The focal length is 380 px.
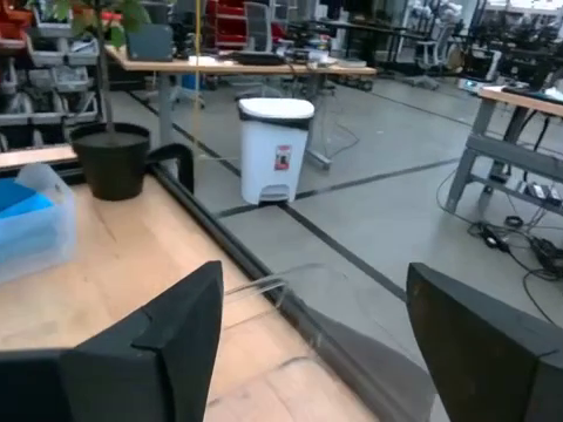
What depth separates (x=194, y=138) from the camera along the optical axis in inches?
132.61

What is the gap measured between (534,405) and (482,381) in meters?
0.013

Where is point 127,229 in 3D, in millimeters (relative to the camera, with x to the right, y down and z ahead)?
(-222, 26, 544)

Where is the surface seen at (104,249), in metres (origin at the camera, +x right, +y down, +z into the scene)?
(-0.232, 0.050, 0.497)

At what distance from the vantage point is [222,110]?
4276 mm

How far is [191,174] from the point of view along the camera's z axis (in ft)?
2.502

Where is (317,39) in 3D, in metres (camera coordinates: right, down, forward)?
(0.296, -1.425, 3.147)

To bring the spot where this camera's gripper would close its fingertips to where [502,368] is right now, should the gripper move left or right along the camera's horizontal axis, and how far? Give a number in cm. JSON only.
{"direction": "right", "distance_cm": 2.9}

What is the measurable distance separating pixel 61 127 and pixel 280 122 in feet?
3.915

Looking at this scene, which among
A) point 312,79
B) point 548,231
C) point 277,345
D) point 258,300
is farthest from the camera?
point 312,79

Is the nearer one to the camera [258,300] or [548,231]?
[258,300]

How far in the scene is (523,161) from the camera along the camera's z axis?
85.74 inches

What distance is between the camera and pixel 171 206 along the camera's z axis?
610 mm

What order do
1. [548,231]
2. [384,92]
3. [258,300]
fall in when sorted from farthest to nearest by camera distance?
[384,92] > [548,231] > [258,300]

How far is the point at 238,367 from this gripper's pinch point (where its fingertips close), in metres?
0.286

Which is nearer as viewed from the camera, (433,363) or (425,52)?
(433,363)

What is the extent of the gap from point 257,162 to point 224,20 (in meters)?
2.957

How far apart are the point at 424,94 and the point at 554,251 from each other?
4541 millimetres

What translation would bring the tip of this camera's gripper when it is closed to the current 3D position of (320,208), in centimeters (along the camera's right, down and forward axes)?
(24.4, -3.8, 236.4)

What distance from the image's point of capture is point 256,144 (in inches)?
87.36

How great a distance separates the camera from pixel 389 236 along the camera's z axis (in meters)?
2.243

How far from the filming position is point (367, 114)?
4.778 m

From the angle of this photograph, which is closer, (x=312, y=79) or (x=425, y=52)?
(x=312, y=79)

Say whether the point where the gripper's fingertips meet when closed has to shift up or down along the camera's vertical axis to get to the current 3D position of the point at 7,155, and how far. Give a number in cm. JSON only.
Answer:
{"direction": "up", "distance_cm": 12.5}

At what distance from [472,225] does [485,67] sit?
461.8 centimetres

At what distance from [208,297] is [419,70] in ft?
23.185

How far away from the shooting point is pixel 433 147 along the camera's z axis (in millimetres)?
3897
